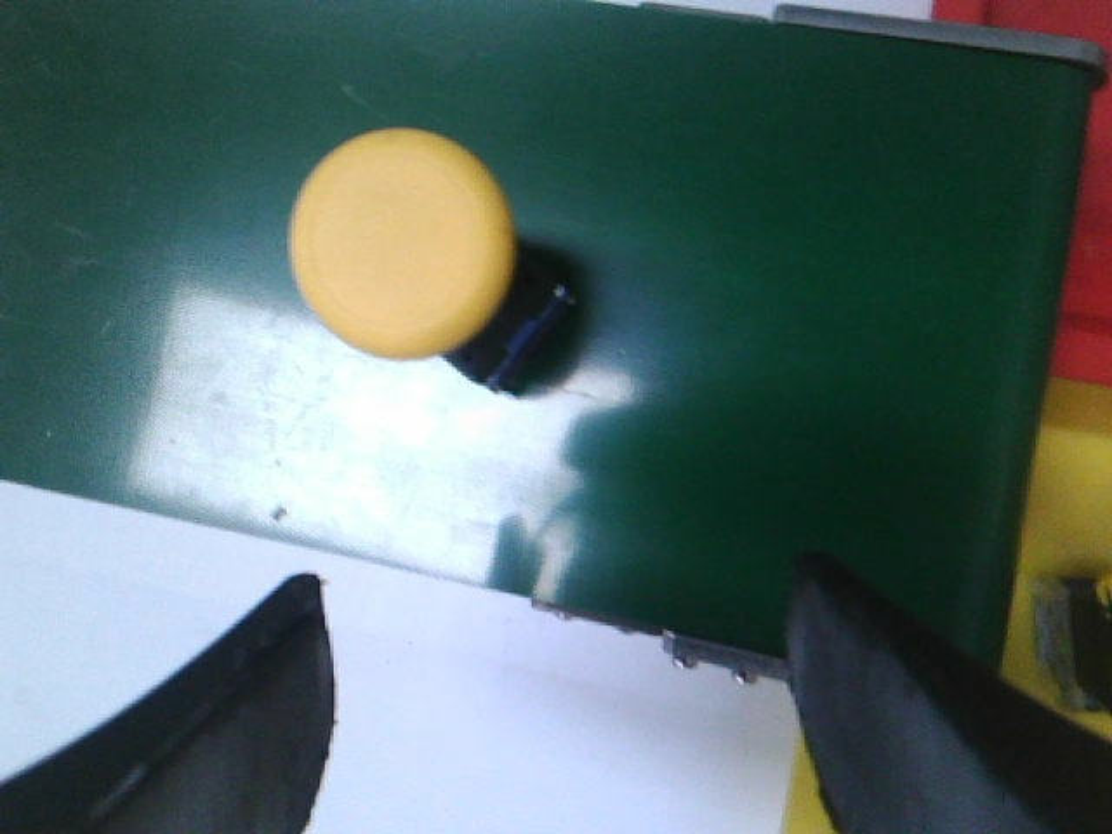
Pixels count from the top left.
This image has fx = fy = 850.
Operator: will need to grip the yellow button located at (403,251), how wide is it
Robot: About 3.9 centimetres across.
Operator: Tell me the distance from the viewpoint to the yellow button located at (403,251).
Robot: Looks like 14.3 centimetres.
